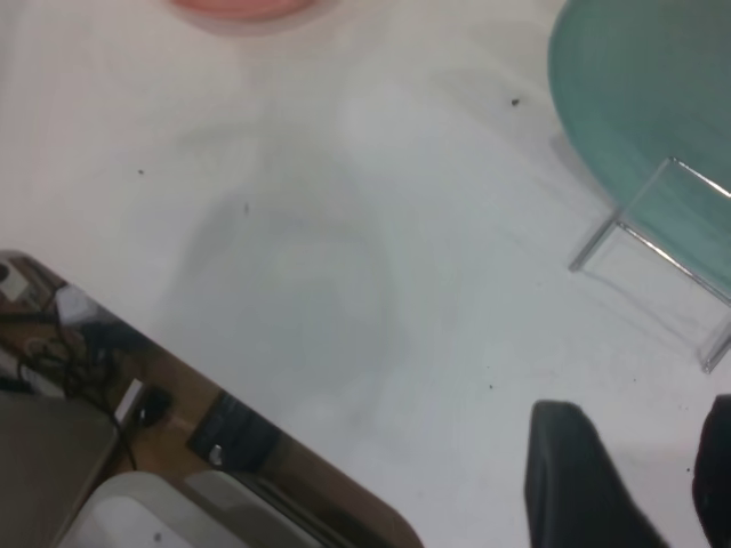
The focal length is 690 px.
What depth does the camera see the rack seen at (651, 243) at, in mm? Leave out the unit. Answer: 382
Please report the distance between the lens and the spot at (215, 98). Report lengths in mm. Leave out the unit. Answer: 474
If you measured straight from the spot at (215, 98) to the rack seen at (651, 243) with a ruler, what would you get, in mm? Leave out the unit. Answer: 292
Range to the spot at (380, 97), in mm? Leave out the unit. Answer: 444
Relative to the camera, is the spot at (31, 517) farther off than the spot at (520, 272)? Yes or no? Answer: Yes
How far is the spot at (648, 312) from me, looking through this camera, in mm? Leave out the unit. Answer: 374
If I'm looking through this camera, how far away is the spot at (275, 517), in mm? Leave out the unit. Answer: 922
